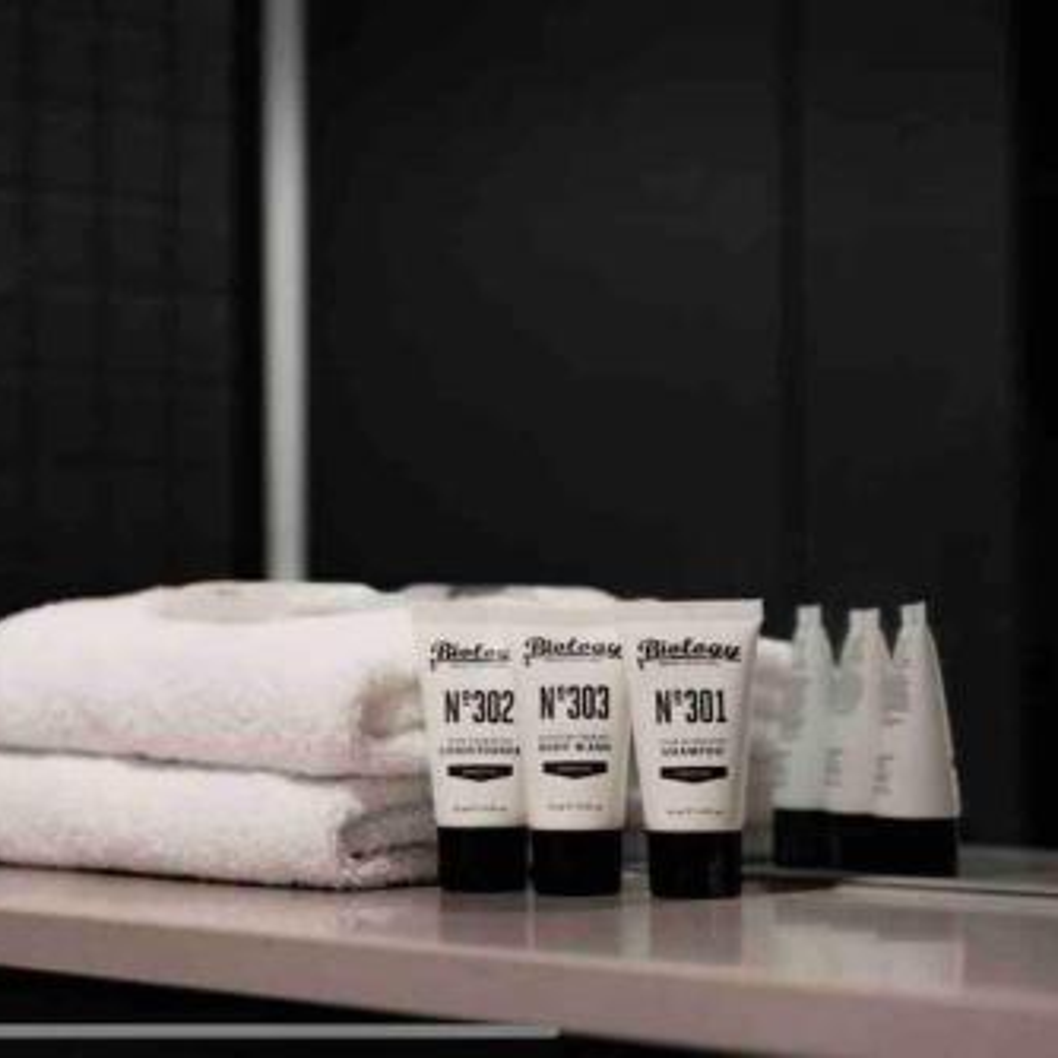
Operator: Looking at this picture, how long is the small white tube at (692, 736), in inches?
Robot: 4.1 in
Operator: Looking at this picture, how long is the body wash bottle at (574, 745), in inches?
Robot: 4.0 in
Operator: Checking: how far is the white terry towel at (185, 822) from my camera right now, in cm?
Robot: 172.9 cm
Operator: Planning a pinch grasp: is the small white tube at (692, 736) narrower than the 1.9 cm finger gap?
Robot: No
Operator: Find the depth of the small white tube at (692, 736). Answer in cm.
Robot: 162.2 cm
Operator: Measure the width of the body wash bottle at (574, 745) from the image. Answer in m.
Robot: 0.037 m
